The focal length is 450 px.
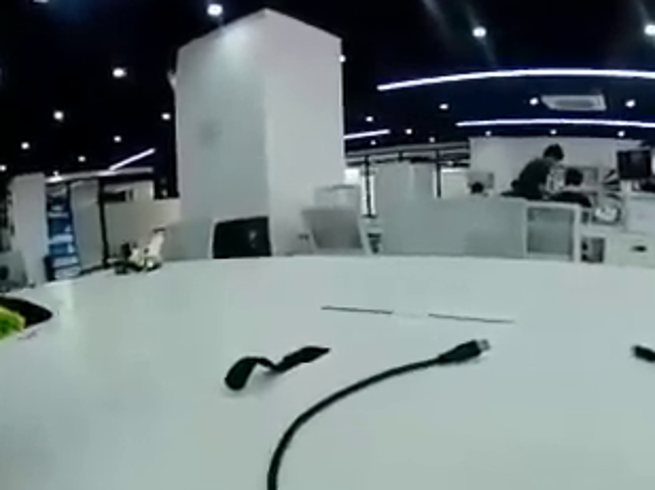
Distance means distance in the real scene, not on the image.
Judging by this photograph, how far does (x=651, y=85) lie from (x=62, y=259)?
8.715m

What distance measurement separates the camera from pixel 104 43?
344.6cm

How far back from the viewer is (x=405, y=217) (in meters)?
1.338

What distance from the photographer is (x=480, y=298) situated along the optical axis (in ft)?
2.200

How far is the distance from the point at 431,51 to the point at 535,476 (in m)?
4.902

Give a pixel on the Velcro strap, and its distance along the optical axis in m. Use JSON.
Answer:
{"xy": [272, 365], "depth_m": 0.414}

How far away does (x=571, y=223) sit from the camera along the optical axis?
211.0 centimetres

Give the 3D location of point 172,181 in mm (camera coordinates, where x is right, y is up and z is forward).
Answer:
(-1418, 622, 3909)

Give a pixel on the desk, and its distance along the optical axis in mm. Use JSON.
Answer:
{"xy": [102, 478], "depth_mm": 243}

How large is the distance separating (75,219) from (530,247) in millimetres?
6736

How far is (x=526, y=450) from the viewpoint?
0.233 m

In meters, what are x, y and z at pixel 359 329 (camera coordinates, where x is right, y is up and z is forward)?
(0.039, -0.105, 0.545)

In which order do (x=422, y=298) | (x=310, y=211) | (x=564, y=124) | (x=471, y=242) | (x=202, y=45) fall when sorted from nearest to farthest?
(x=422, y=298) → (x=471, y=242) → (x=310, y=211) → (x=202, y=45) → (x=564, y=124)

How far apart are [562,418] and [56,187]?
7561 millimetres

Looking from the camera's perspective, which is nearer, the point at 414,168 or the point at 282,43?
the point at 414,168

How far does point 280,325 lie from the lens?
59.6 centimetres

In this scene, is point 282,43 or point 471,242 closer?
point 471,242

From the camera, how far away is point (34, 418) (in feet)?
1.125

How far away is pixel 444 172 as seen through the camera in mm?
5767

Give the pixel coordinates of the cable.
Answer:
(458, 355)
